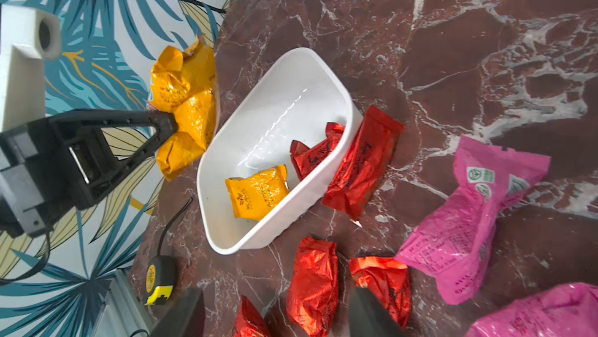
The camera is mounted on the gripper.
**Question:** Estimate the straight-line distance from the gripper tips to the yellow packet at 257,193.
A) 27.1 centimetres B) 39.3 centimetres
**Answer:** A) 27.1 centimetres

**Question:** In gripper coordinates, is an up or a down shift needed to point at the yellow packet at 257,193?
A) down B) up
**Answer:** A) down

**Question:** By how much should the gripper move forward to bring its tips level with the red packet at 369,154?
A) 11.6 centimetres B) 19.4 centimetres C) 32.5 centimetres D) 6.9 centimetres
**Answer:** B) 19.4 centimetres

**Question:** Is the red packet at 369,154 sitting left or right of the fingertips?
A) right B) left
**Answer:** A) right

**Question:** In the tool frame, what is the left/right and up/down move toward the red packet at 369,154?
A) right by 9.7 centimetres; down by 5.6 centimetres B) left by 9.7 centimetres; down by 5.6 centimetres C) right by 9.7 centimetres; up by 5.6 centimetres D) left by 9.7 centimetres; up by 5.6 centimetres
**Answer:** A) right by 9.7 centimetres; down by 5.6 centimetres

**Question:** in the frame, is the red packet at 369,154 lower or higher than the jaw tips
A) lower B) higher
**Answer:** B) higher

